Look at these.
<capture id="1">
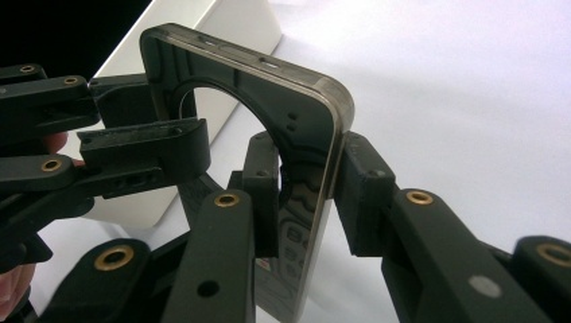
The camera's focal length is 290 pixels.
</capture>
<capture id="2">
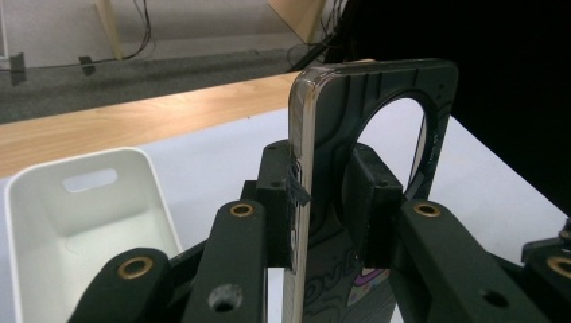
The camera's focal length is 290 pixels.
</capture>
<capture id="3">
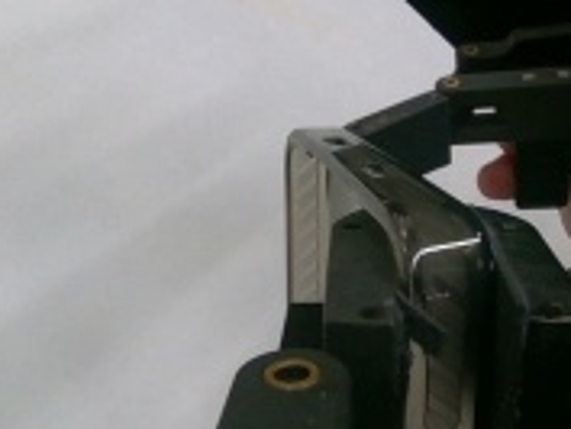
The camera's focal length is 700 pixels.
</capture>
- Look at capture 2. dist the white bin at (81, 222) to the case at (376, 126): 439 mm
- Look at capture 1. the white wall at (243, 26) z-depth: 275 mm
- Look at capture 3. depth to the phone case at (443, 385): 85 mm
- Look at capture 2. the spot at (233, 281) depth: 52 mm
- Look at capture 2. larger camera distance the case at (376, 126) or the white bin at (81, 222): the case
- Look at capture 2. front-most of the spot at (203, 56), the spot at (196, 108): the spot at (196, 108)
